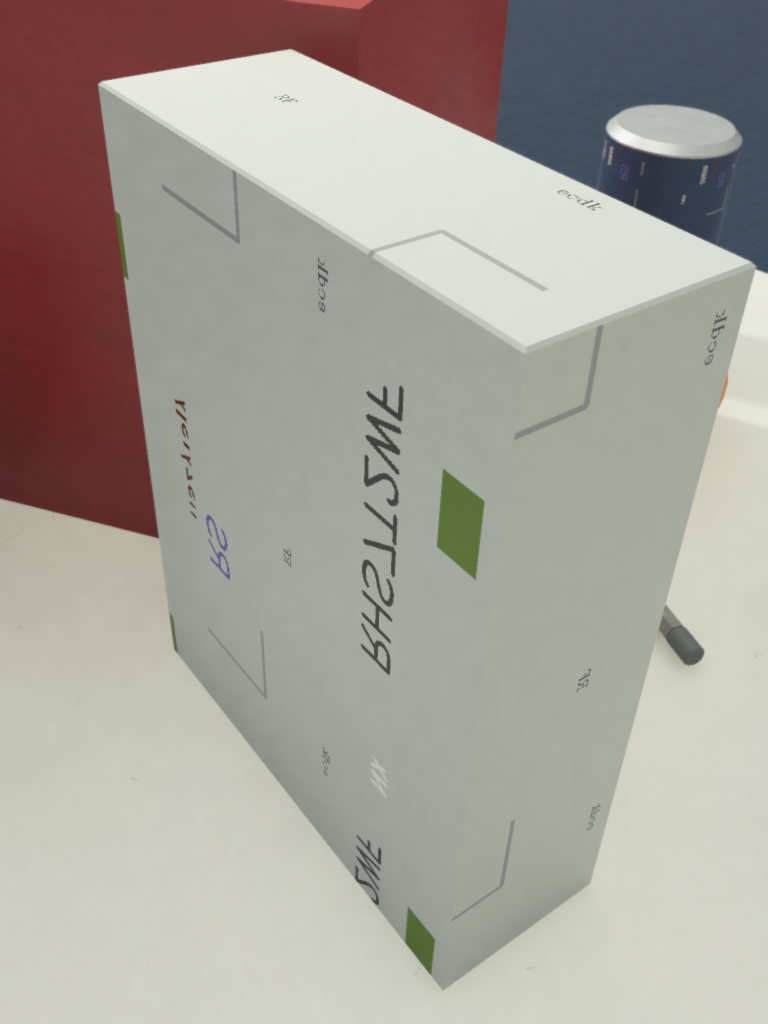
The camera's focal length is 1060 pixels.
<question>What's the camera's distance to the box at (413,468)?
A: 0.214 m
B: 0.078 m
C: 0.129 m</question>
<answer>A</answer>
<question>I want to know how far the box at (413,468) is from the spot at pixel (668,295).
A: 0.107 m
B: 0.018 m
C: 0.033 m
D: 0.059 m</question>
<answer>D</answer>
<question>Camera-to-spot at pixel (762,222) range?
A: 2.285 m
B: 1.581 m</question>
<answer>A</answer>
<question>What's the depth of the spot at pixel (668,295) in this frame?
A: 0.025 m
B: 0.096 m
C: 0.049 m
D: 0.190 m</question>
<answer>D</answer>
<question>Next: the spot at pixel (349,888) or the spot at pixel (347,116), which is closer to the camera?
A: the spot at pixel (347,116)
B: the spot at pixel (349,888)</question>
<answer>A</answer>
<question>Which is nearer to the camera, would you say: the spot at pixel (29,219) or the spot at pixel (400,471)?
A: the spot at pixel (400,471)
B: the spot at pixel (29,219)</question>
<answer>A</answer>
